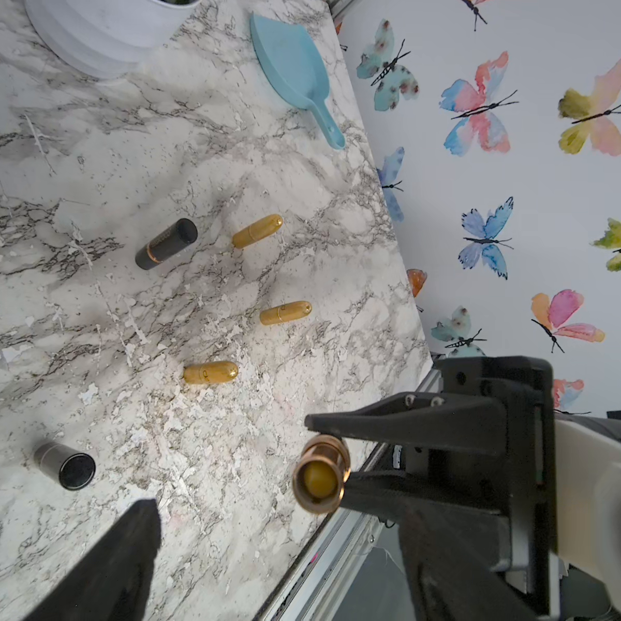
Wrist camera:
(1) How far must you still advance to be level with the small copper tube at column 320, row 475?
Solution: 1.2 inches more.
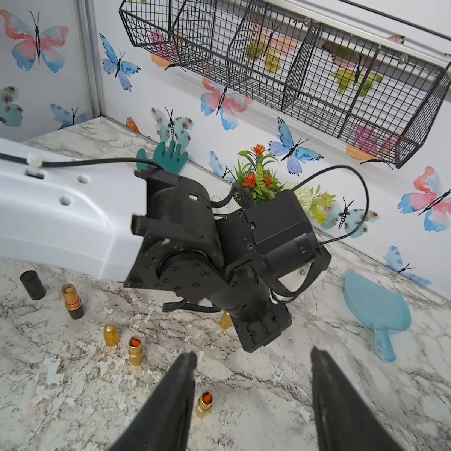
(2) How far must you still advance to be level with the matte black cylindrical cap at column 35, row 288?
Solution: 9.0 inches more.
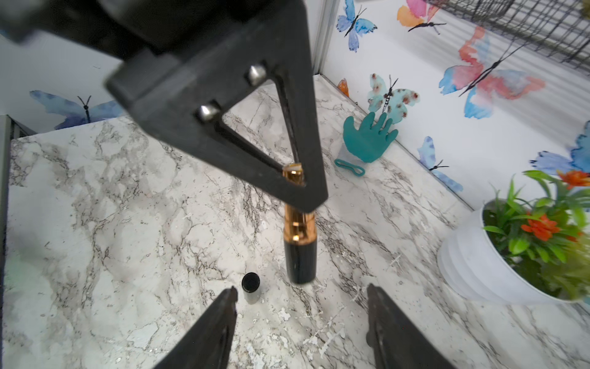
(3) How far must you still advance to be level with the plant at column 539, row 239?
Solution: 4.7 inches more.
